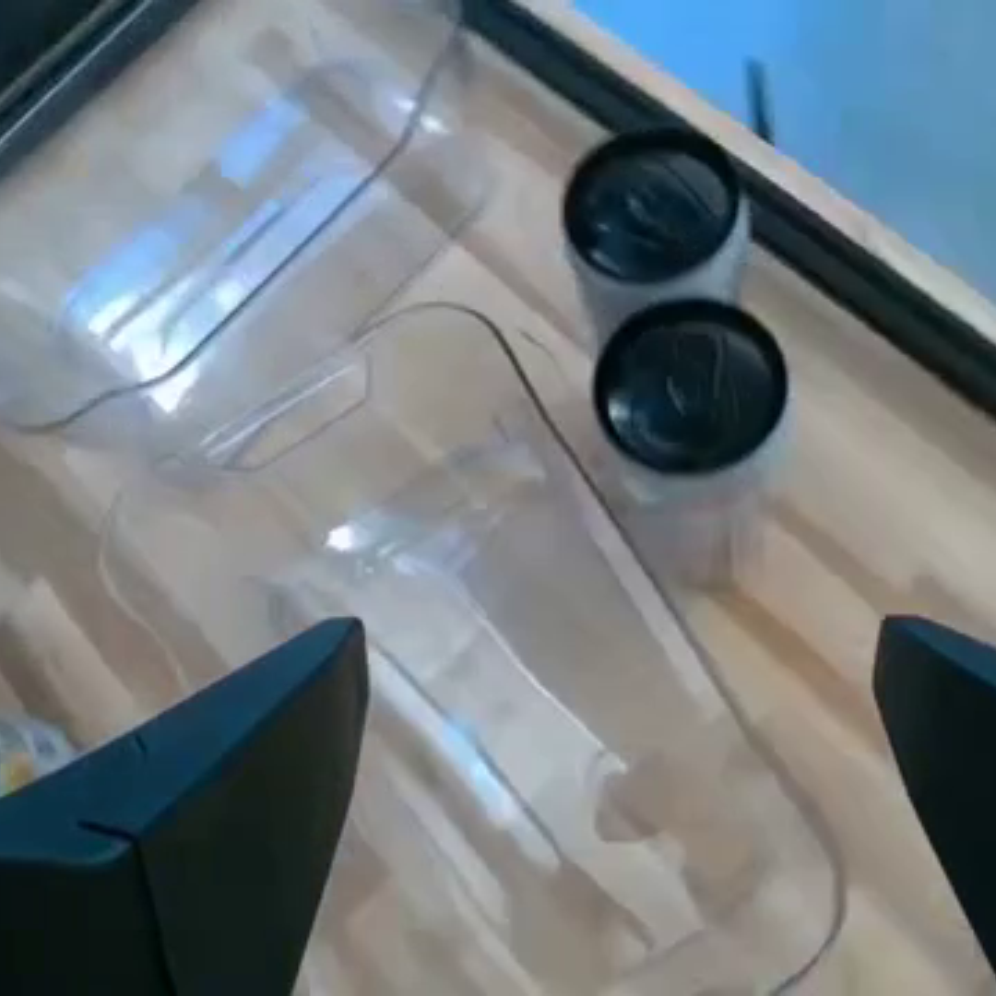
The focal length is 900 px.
the white can at (x=657, y=219) separation from fingertips	189 mm
